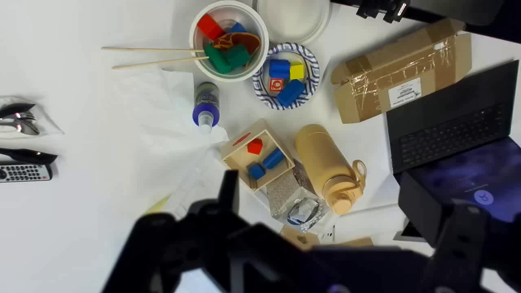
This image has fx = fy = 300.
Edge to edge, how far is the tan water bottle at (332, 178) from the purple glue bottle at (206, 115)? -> About 21.8 centimeters
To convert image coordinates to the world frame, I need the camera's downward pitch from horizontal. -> About 60 deg
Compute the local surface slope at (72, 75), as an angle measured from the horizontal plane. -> About 0 deg
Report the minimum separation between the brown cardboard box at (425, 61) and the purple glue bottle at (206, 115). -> About 25.2 centimeters
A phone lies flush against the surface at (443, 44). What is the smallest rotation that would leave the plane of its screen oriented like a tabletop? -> About 2 deg
